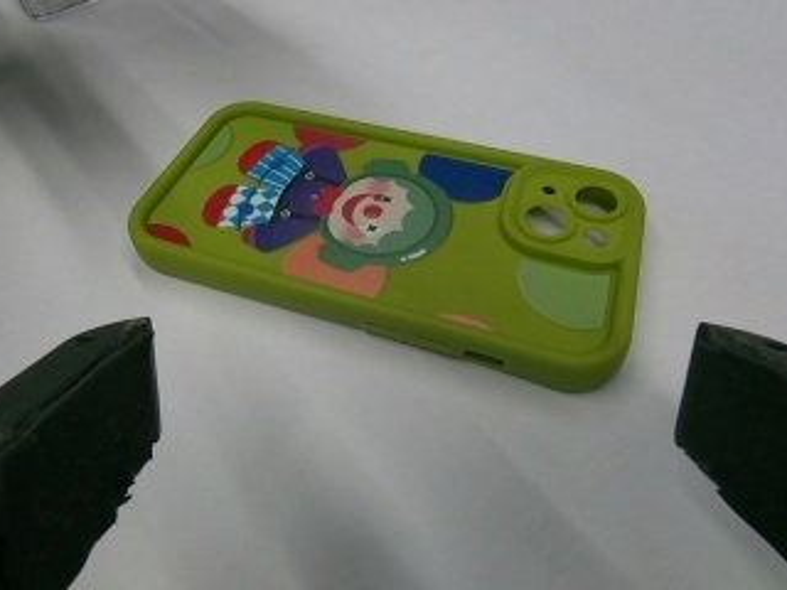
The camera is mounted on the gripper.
Q1. Length of the green printed case at (448, 244) (longest side), in centimeters? Tell me briefly.
A1. At its longest, the green printed case at (448, 244) measures roughly 14.9 cm.

Q2. From where this photo was taken, how far away is the green printed case at (448, 244), in centimeters? Tell me briefly.
A2. In camera coordinates, the green printed case at (448, 244) has a depth of 15.6 cm.

